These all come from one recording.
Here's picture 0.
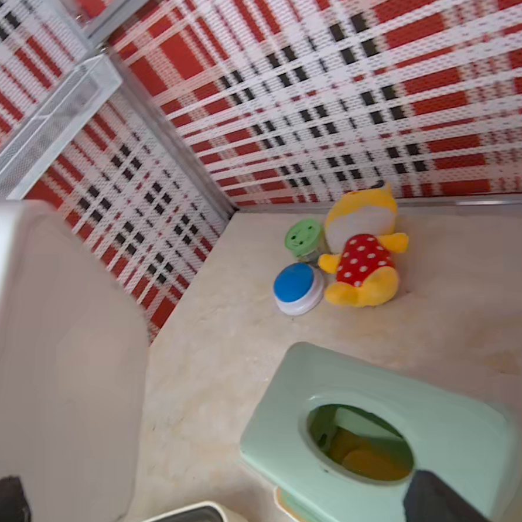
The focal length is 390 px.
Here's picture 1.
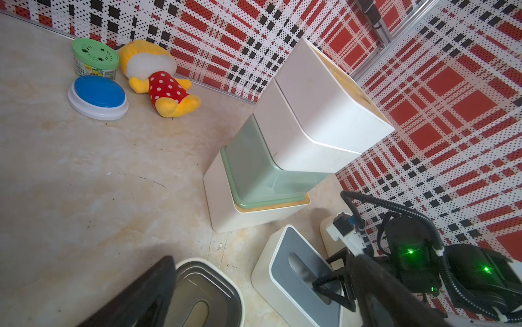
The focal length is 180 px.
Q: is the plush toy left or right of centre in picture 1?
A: left
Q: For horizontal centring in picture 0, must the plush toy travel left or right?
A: left
